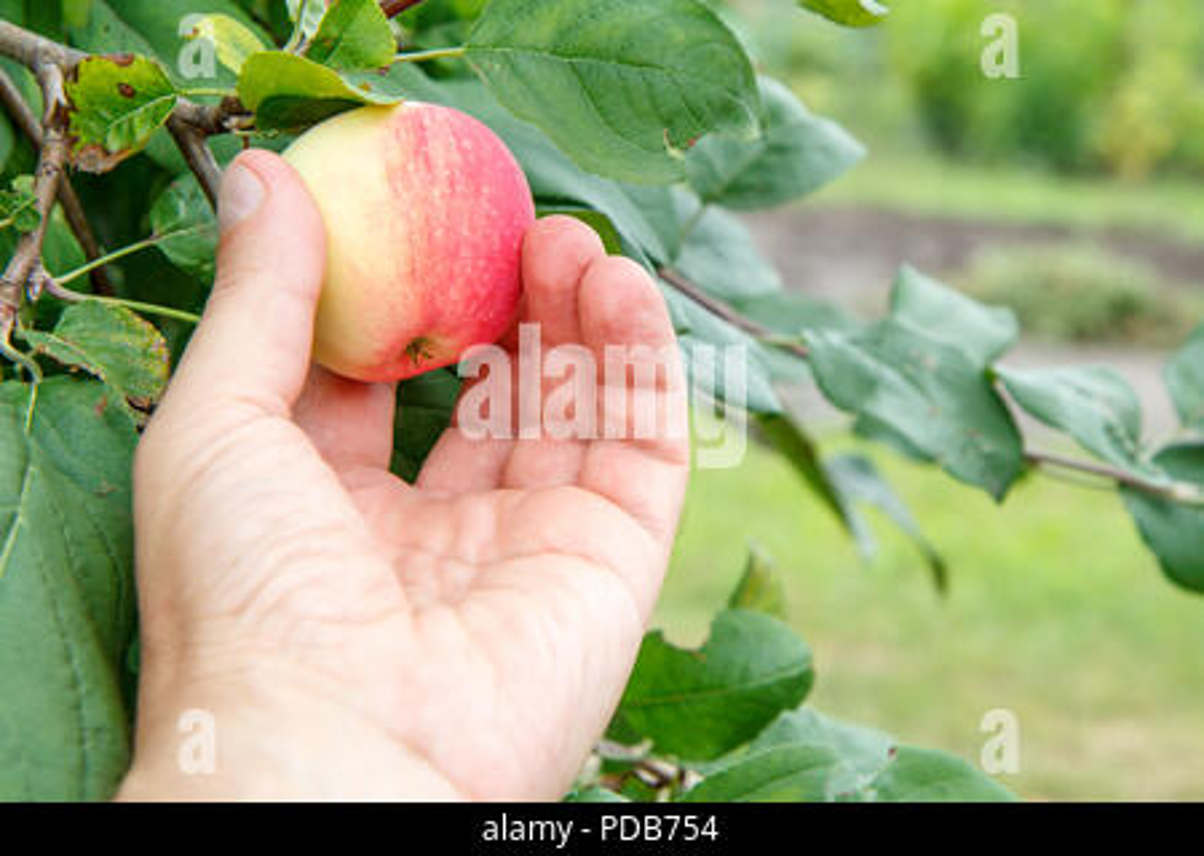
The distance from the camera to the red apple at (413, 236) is 40.8cm.
